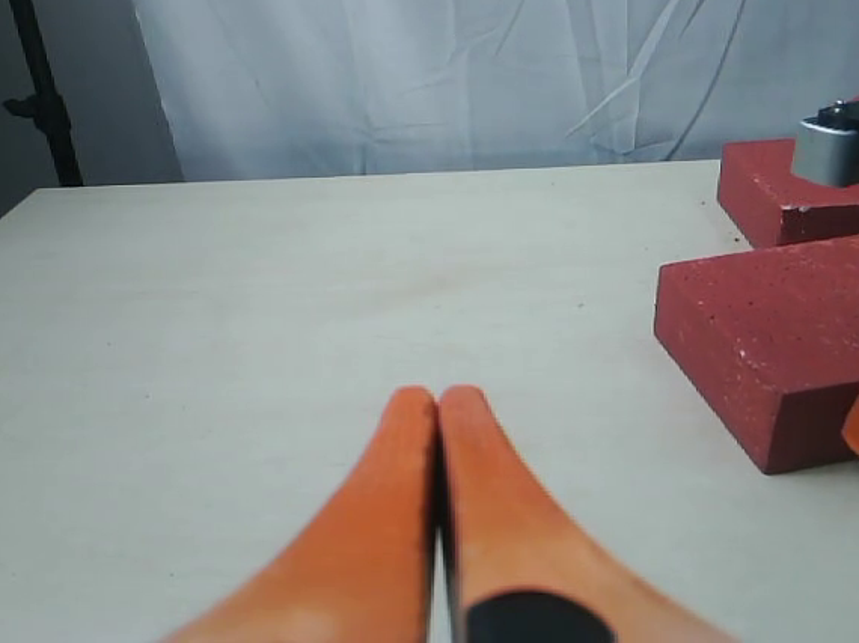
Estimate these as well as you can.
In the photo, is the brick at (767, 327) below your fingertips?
No.
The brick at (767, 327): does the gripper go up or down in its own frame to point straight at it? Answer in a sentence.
The gripper should go down.
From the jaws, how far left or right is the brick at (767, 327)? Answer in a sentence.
My estimate is 16.8 cm to the right.
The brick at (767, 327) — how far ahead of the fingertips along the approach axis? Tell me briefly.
23.6 cm along the approach axis.
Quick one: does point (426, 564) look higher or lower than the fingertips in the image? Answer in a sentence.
In the image, point (426, 564) appears lower than the fingertips.
